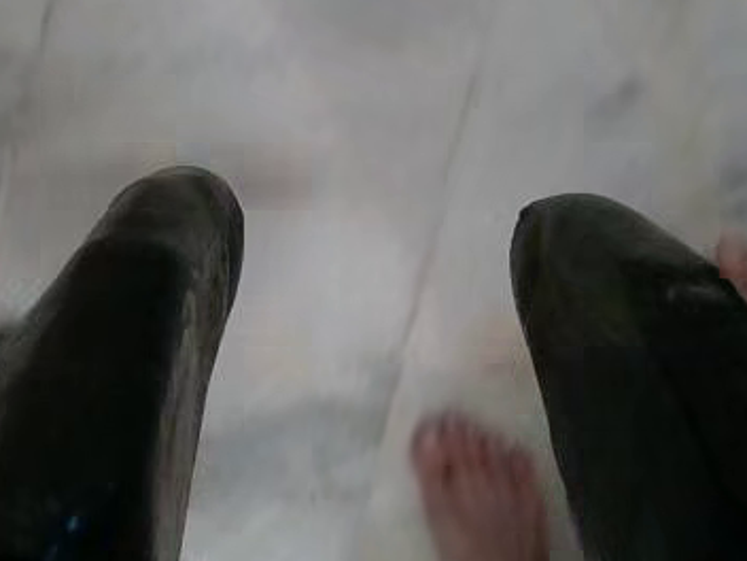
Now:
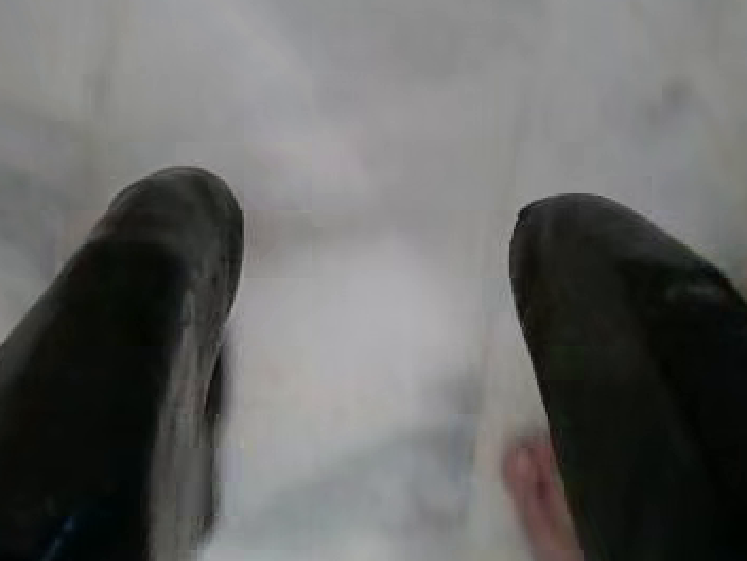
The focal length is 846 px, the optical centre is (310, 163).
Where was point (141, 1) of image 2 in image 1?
out of view
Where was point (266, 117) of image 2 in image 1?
[209, 66]
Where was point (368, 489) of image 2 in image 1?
[274, 453]
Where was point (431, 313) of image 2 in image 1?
[356, 280]
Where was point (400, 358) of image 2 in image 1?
[320, 322]
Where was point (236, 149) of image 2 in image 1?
[176, 94]
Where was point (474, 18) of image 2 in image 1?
out of view
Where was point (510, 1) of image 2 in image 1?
out of view
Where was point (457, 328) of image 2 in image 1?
[381, 298]
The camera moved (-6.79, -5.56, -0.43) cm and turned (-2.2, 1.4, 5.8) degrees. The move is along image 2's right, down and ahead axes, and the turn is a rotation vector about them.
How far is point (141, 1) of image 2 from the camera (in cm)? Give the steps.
Match in image 1: out of view, so can't triangulate
Estimated depth ≈ 63.4 cm
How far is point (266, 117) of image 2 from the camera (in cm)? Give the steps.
Match in image 1: (209, 66)
Lens distortion: small
Without the rotation = (209, 66) rotated by (2.2, -1.4, -5.8) degrees = (176, 44)
Parallax in x = 176 - 266 = -90 px
Pixels from centre = 176 - 310 = -134 px
Depth = (focal length * move right - pixels from centre * move ahead) / parallax = (846 * (-6.79) - (-134) * (-0.43)) / (-90) = (-5744.34 - 57.62) / (-90) = -5801.96 / (-90) = 64.5 cm
